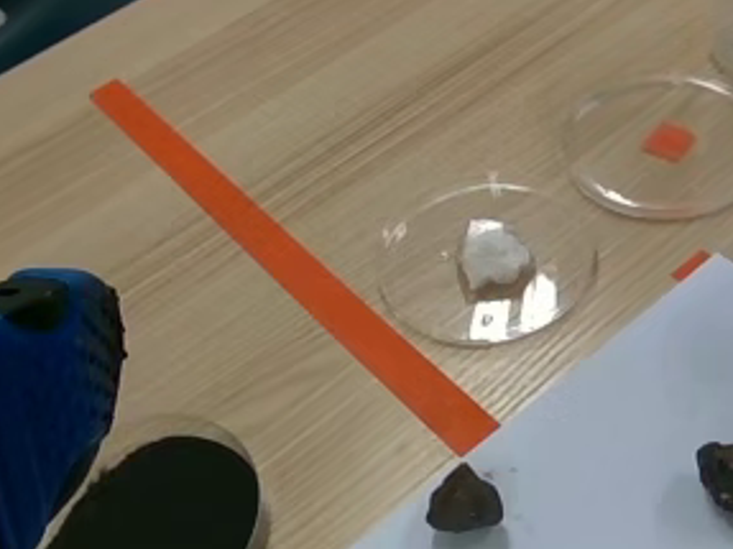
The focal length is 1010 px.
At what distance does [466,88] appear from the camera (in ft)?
1.657

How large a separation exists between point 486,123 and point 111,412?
0.391 metres

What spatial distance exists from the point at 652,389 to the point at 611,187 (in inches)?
4.35

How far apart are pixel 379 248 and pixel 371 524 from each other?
13.4 centimetres

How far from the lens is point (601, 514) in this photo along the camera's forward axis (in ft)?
1.090

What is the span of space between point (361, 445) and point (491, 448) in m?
0.049

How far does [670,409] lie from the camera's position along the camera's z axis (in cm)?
35.4

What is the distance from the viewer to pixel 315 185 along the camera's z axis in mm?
479

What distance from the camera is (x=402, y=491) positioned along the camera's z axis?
35.5 cm

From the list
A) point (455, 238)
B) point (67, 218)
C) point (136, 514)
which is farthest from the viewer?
point (67, 218)

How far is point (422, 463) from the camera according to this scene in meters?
0.362

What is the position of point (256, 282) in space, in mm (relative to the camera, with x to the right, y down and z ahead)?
(-47, 4, 442)

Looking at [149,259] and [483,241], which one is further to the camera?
[149,259]

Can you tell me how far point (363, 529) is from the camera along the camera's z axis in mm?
348

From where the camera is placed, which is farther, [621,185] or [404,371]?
[621,185]

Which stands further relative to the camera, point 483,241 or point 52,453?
point 483,241

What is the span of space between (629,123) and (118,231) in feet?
0.804

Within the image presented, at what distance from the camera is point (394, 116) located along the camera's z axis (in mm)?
502

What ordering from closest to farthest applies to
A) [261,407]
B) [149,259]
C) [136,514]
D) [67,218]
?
[136,514]
[261,407]
[149,259]
[67,218]

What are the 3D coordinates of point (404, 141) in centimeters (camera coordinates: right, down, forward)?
(1.9, -6.3, 48.6)

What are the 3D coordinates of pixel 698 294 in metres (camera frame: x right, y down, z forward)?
(0.130, 0.008, 0.388)

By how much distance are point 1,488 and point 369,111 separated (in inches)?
16.91

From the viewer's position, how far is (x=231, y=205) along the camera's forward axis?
481 mm
